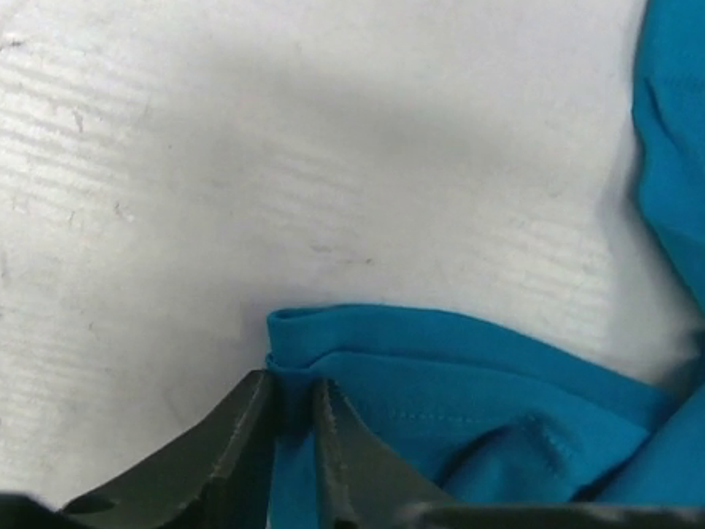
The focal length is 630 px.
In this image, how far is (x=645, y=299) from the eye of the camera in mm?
173

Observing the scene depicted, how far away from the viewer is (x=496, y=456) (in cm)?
15.7

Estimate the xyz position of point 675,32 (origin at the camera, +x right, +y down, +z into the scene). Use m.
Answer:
(0.078, -0.055, 0.160)

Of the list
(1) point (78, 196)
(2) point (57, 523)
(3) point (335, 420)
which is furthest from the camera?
(1) point (78, 196)

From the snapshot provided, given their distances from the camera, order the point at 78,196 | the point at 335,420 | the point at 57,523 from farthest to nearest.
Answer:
1. the point at 78,196
2. the point at 335,420
3. the point at 57,523

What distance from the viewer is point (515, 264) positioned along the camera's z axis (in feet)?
0.529

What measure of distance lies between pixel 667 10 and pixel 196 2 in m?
0.111

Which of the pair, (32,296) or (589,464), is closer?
(32,296)

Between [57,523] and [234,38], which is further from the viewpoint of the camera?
[234,38]

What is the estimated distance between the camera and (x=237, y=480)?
0.295ft

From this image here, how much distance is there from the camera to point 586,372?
0.164 metres

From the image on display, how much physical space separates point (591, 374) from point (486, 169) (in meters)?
0.060

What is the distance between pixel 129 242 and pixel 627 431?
0.134 meters

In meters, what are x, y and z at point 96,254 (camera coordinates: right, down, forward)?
(-0.057, -0.002, 0.136)

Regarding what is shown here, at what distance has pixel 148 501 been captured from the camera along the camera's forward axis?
0.071 meters

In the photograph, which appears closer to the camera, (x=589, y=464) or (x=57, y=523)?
(x=57, y=523)

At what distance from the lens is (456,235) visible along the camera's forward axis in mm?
156

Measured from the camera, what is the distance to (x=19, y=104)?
0.128m

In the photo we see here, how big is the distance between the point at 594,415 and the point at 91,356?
0.126m

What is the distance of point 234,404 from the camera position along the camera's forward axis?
0.117m

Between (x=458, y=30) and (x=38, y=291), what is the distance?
4.39 inches

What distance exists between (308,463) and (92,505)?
0.086m

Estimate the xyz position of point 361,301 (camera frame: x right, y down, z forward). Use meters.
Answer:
(0.002, 0.009, 0.153)
